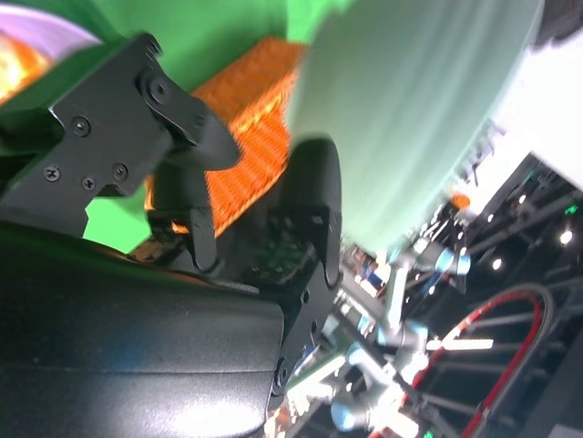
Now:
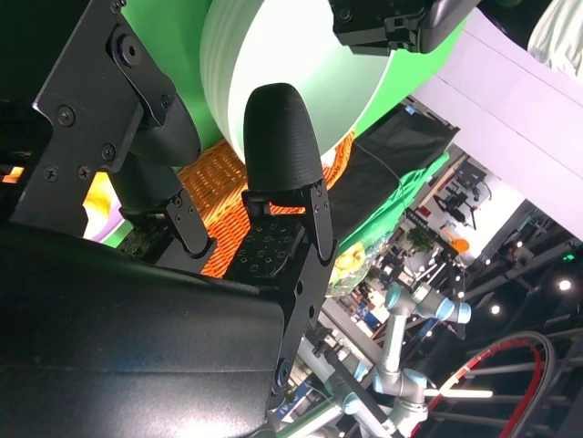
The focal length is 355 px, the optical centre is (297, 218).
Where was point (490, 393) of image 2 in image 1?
[490, 343]
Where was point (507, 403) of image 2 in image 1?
[507, 352]
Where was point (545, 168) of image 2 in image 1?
[548, 118]
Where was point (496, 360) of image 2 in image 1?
[497, 312]
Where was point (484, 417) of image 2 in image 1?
[484, 365]
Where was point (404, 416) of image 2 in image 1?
[405, 364]
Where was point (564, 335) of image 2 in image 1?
[563, 285]
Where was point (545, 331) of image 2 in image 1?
[545, 283]
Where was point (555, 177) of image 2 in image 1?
[558, 127]
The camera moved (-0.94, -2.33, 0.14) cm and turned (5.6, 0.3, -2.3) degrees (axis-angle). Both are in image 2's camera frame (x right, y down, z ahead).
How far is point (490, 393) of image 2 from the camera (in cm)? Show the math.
In image 1: (490, 343)
Lens distortion: small
With the camera's turn undone = (490, 343) rotated by (-5.6, -0.3, 2.3) degrees = (490, 391)
Shift in y = 391 - 393 = -2 px, too small to triangulate
Depth by eye ~ 417.4 cm
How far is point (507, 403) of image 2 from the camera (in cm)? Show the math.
In image 1: (507, 352)
Lens distortion: small
With the camera's turn undone = (507, 352) rotated by (-5.6, -0.3, 2.3) degrees = (507, 402)
Shift in y = 402 - 403 = -1 px, too small to triangulate
Depth by eye ~ 398.8 cm
